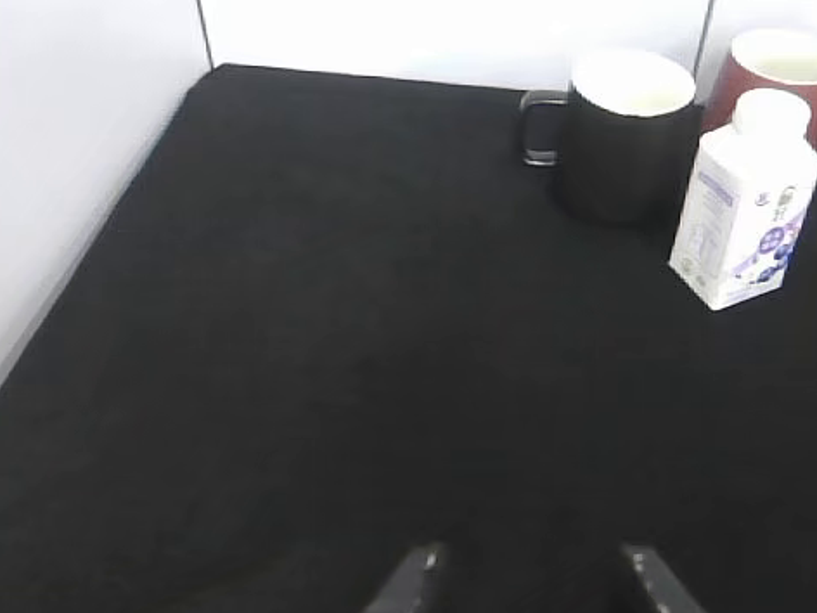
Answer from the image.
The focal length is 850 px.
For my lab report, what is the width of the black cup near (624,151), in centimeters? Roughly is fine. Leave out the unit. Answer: 12
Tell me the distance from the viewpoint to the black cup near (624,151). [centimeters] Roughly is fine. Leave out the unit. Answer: 53
